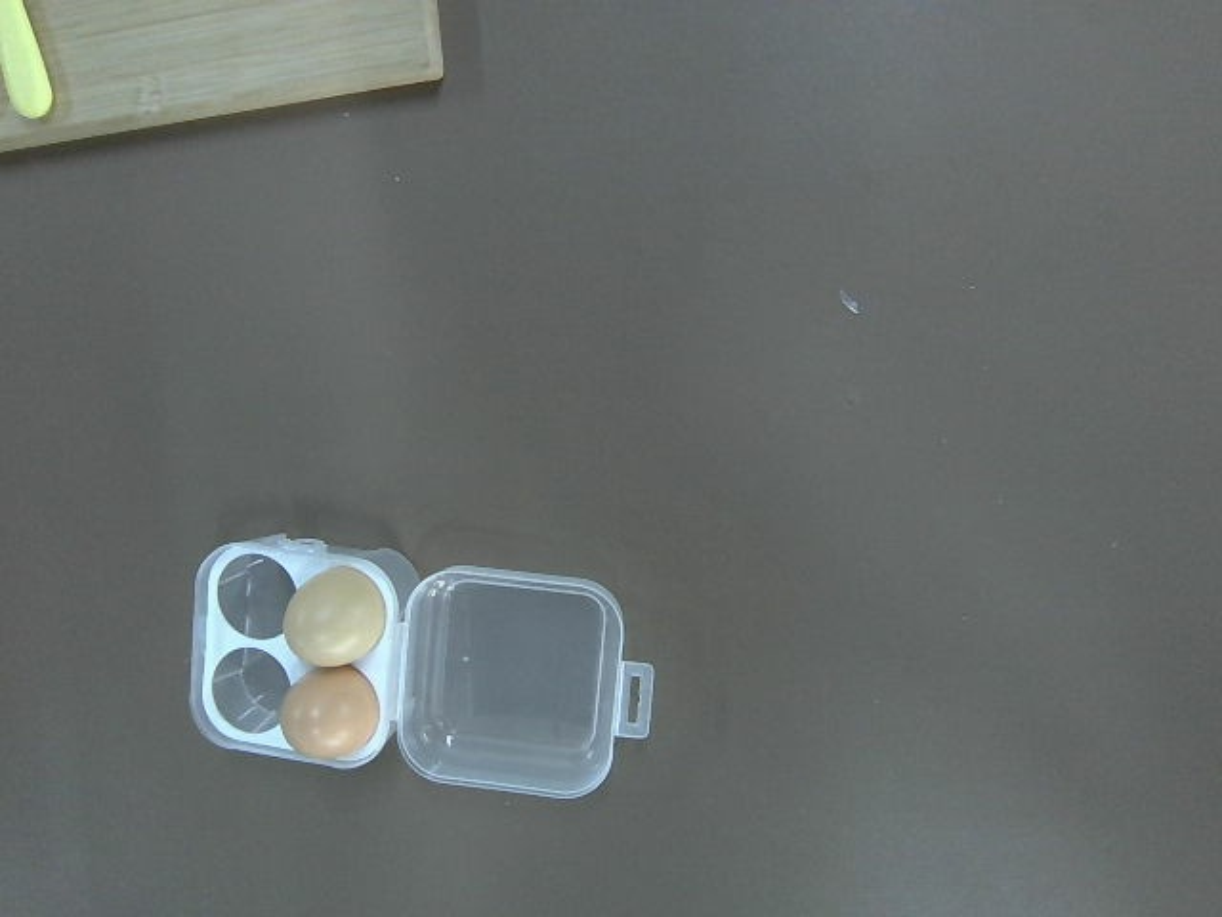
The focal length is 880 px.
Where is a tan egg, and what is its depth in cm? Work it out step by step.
Pixel: (337, 612)
Endpoints: (289, 641), (381, 595)
Size in pixels = √((381 − 289)² + (641 − 595)²) = 103 px
True size ≈ 4.3 cm
Distance from the camera = focal length × true size ÷ size in pixels = 880 × 4.3 ÷ 103 = 36.7 cm
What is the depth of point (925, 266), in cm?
38.7
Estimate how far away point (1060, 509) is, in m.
0.39
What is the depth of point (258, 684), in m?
0.45
